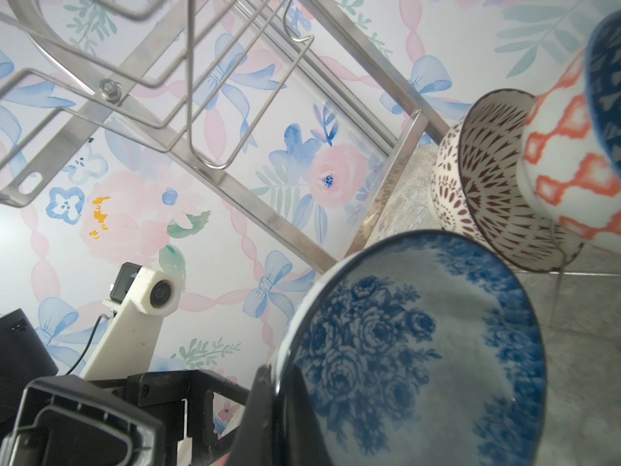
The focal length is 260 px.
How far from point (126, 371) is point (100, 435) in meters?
0.09

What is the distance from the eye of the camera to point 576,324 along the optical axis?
0.685ft

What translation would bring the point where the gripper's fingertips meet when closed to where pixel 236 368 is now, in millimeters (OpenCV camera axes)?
(-150, 221, 451)

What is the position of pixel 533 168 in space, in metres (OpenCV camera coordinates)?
(0.110, -0.030, 0.147)

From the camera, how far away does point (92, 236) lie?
1.375 feet

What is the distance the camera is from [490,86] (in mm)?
386

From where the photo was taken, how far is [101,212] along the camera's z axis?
421 millimetres

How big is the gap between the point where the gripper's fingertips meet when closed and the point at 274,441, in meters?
0.02

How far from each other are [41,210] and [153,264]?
19.5 cm

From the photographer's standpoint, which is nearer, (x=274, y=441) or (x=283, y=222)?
(x=274, y=441)

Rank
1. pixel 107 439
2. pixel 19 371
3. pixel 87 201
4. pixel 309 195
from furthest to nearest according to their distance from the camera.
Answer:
pixel 309 195 → pixel 87 201 → pixel 19 371 → pixel 107 439

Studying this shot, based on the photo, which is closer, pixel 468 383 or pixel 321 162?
pixel 468 383

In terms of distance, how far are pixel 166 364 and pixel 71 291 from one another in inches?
8.50

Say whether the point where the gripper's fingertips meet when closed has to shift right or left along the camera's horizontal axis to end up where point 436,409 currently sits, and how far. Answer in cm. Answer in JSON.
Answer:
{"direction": "right", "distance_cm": 7.5}

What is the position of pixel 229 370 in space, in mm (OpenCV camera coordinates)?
(-177, 274, 539)

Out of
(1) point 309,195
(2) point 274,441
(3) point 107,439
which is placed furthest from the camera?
(1) point 309,195

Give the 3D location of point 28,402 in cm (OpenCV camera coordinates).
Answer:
(-13.7, 7.8, 10.9)

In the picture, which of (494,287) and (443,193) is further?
(443,193)

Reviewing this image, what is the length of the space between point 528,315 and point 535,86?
0.35m

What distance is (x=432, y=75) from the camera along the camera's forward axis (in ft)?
1.38

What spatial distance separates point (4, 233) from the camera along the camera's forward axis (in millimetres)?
370

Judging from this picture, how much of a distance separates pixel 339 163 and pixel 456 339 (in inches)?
19.34

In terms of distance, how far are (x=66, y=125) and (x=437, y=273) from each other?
20.0 centimetres

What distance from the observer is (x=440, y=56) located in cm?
39.0

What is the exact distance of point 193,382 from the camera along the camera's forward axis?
8.27 inches

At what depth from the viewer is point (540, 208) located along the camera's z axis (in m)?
0.16

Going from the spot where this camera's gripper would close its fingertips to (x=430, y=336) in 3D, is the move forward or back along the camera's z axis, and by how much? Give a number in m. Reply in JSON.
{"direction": "forward", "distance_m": 0.052}
